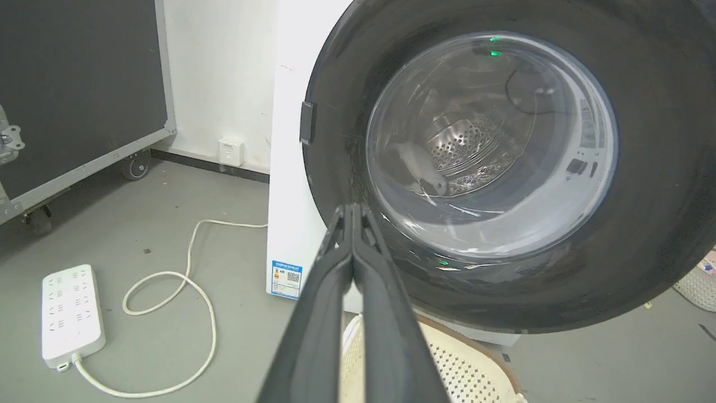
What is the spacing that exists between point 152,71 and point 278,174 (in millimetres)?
810

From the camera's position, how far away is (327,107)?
40.7 centimetres

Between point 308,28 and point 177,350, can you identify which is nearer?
point 308,28

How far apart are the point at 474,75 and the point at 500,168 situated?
16.6 centimetres

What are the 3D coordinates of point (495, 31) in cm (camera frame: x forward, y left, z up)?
(34.8, -18.2, 21.3)

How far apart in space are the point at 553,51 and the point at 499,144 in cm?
14.8

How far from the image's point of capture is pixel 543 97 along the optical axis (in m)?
0.400

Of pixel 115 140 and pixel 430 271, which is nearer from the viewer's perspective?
pixel 430 271

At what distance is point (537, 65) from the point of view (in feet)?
1.230

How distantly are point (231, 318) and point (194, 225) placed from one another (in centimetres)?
39.0

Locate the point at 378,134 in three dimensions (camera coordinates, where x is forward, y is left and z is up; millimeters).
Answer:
(457, -38, 101)

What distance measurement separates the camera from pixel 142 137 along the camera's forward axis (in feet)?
3.143

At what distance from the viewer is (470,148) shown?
1.513 ft

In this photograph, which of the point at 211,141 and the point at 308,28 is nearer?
the point at 308,28

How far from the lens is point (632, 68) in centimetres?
31.6

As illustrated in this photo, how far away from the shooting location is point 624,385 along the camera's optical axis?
2.079 feet

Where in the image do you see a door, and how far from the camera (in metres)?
(337, 160), 0.447 metres

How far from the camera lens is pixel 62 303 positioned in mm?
559
